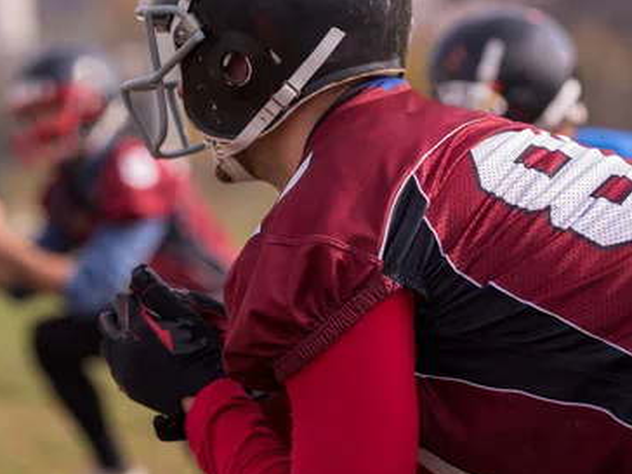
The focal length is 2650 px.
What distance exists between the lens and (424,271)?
154 inches

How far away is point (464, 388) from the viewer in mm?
4144

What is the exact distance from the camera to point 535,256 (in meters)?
3.93

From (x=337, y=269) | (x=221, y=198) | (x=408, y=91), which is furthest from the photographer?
(x=221, y=198)

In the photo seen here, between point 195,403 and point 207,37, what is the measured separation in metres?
0.63

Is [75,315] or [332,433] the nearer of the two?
[332,433]

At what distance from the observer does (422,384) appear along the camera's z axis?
425 centimetres

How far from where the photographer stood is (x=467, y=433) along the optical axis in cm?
419

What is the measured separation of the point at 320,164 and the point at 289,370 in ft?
1.11

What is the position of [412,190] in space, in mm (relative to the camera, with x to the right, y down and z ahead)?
(143, -70, 3937)

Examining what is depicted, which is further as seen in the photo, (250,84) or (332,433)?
(250,84)

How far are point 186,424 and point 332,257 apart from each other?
92cm

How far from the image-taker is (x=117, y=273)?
10.5 meters

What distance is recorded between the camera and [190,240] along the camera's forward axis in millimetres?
11094

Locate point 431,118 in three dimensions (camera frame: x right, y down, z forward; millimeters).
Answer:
(183, -187, 4206)

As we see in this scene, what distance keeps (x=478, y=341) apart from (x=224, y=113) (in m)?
0.80

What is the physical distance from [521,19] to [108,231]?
2480 mm

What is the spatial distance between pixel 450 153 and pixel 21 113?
307 inches

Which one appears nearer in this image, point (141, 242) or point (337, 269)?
point (337, 269)

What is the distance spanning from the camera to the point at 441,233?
393 cm

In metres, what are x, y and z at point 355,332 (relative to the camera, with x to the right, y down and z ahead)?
(0.06, 0.14, 3.82)

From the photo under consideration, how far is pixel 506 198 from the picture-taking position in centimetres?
399

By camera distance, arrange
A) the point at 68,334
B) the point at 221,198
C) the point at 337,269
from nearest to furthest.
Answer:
the point at 337,269
the point at 68,334
the point at 221,198
